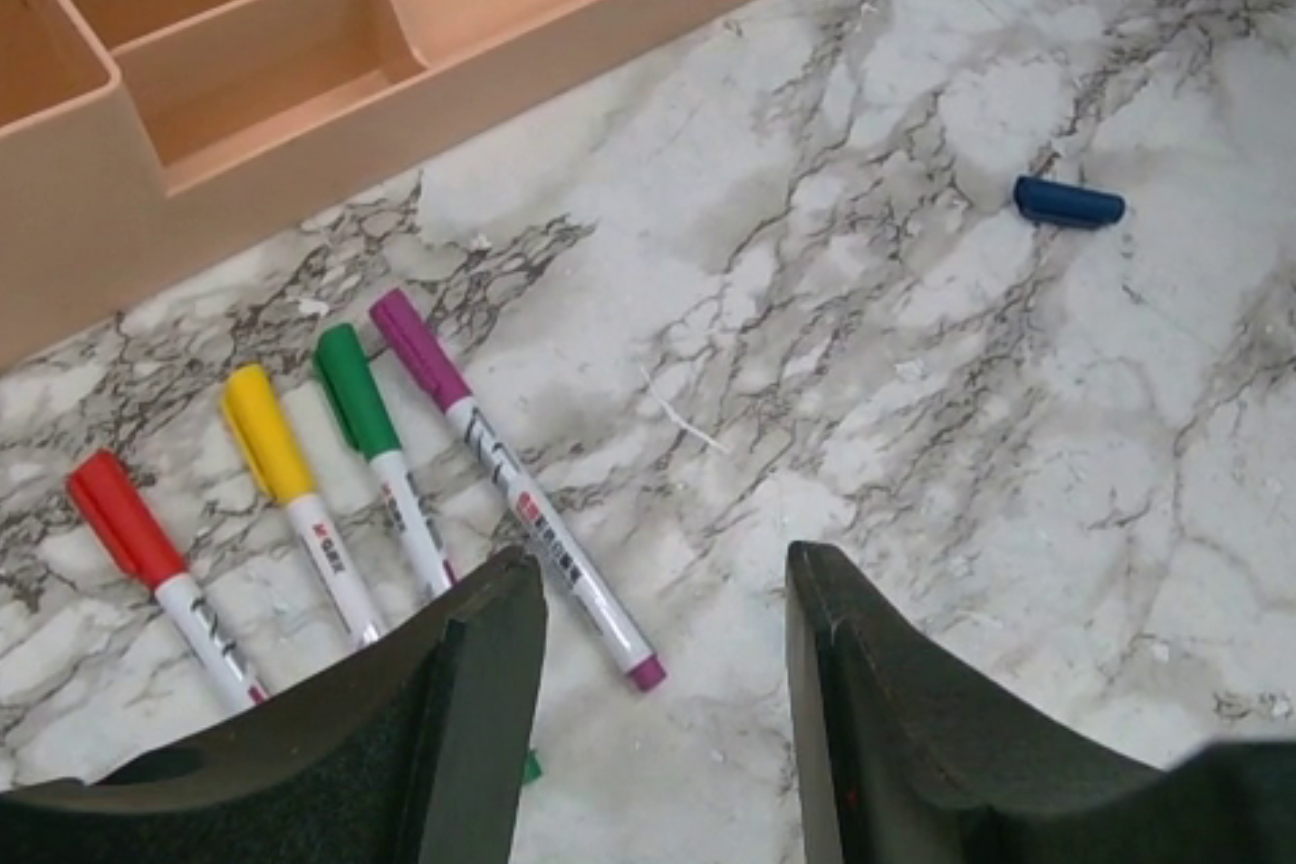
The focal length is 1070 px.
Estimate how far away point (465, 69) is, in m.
0.32
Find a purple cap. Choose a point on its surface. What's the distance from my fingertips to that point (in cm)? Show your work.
Where the fingertips would meet: pixel (662, 568), depth ≈ 14.9 cm
Purple cap: pixel (411, 338), depth ≈ 30.9 cm
Ahead = object depth - fingertip depth = 30.9 - 14.9 = 16.0 cm
Right of the fingertips ≈ -8.0 cm
Down from the fingertips ≈ -4.7 cm
Distance = √(ahead² + right² + down²) = √(16.0² + (-8.0)² + (-4.7)²) = 18.5 cm
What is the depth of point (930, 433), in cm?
35.4
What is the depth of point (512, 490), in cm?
30.6
